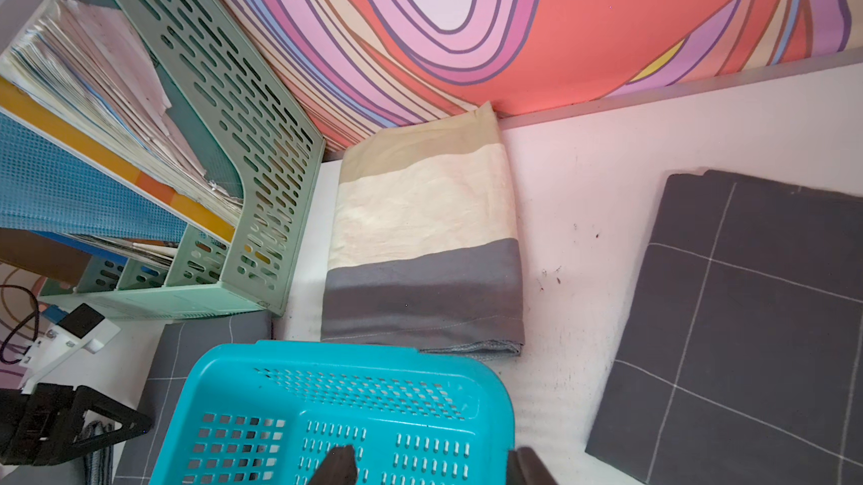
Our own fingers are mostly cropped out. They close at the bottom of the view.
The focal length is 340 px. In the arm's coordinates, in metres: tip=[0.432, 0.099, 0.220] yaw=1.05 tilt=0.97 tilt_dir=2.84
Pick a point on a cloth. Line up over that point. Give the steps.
Cloth: pixel (424, 253)
Spot straight below the gripper: (518, 463)
Offset right in the image ≈ -0.079 m
Offset up in the image ≈ 0.186 m
Image right, in the arm's axes = (cos(yaw), sin(yaw)) = (cos(1.05), sin(1.05)) = (0.498, 0.867)
Image up, in the arm's axes = (-sin(yaw), cos(yaw)) = (-0.867, 0.498)
Move = offset right × image right + offset up × image up = -0.079 × (0.498, 0.867) + 0.186 × (-0.867, 0.498) = (-0.201, 0.024) m
Target = tip + move = (0.432, 0.099) + (-0.201, 0.024) = (0.231, 0.123) m
Length of the move = √((-0.201)² + 0.024²) = 0.202 m
Lined up already (within 0.02 m)? 0.202 ≥ 0.02, so no
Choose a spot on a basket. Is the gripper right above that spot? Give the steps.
Basket: pixel (277, 402)
Spot straight below the gripper: (518, 463)
Offset right in the image ≈ -0.219 m
Offset up in the image ≈ 0.046 m
Image right, in the arm's axes = (cos(yaw), sin(yaw)) = (cos(1.05), sin(1.05)) = (0.498, 0.867)
Image up, in the arm's axes = (-sin(yaw), cos(yaw)) = (-0.867, 0.498)
Move = offset right × image right + offset up × image up = -0.219 × (0.498, 0.867) + 0.046 × (-0.867, 0.498) = (-0.149, -0.167) m
Target = tip + move = (0.432, 0.099) + (-0.149, -0.167) = (0.283, -0.068) m
Length of the move = √((-0.149)² + (-0.167)²) = 0.224 m
Lined up (within 0.02 m)? 0.224 ≥ 0.02, so no
